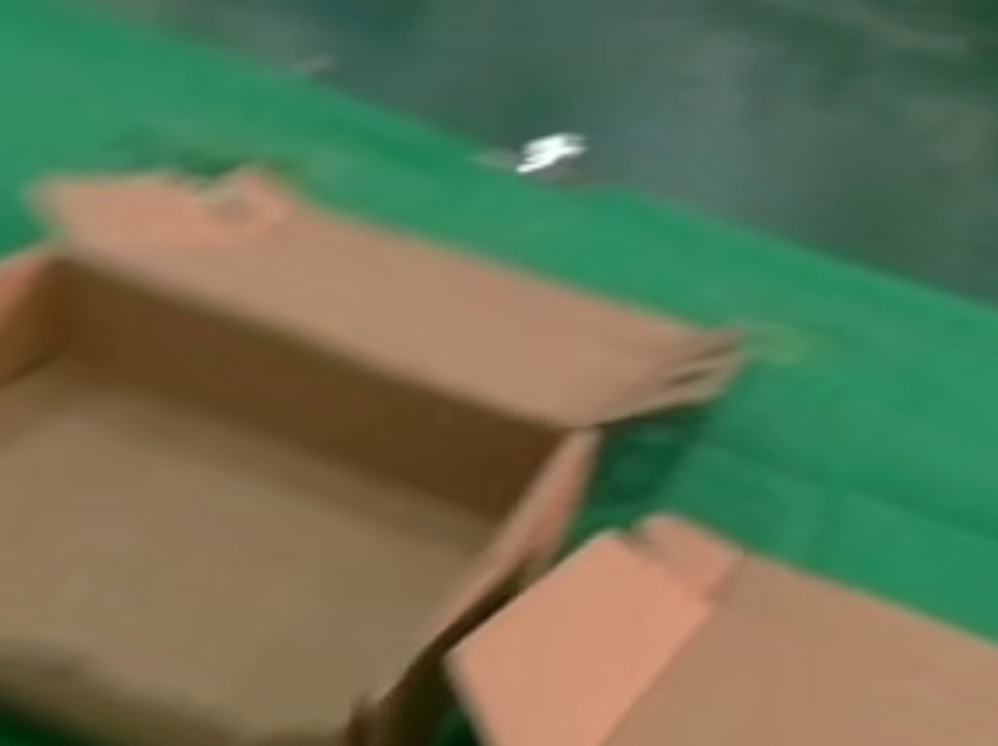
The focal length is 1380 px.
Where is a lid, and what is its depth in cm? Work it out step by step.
Location: (548, 355)
Edge pixels: (51, 182), (702, 402)
Apparent size = √((702 − 51)² + (402 − 182)²) = 687 px
Real size ≈ 31.1 cm
Depth = focal length × real size ÷ apparent size = 1380 × 31.1 ÷ 687 = 62.5 cm
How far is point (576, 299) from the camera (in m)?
0.748
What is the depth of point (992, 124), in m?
4.183
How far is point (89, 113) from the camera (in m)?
0.858
